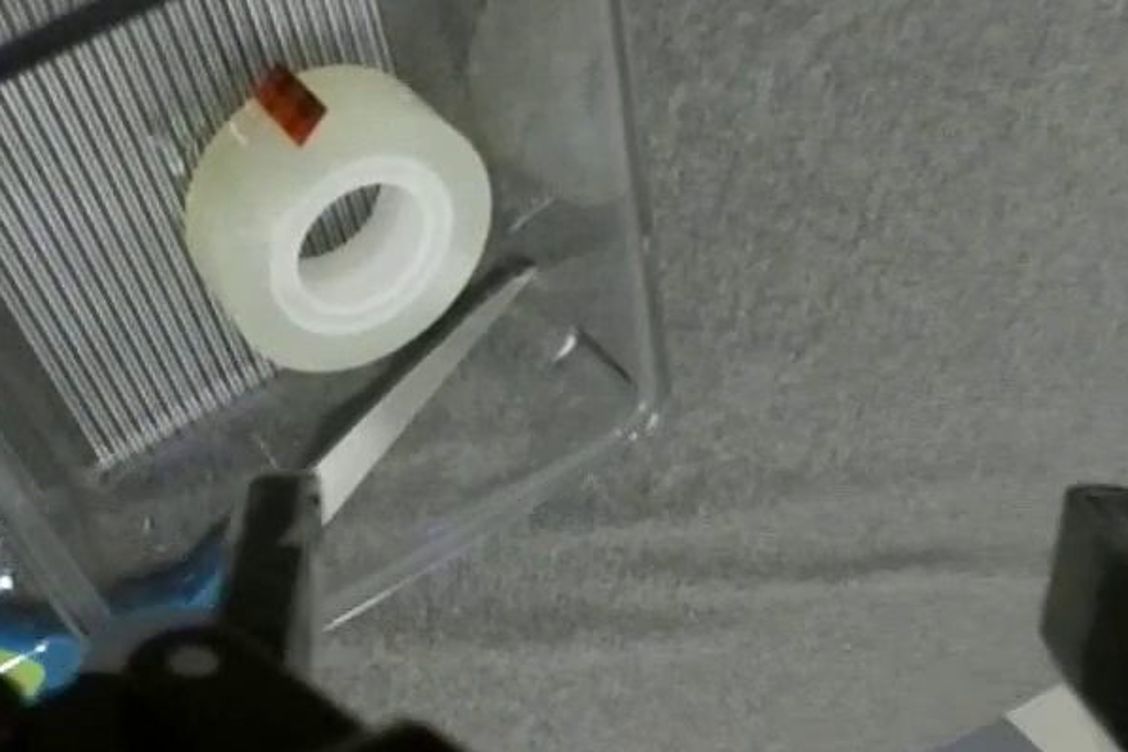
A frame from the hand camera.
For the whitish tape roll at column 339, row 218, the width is 56 millimetres.
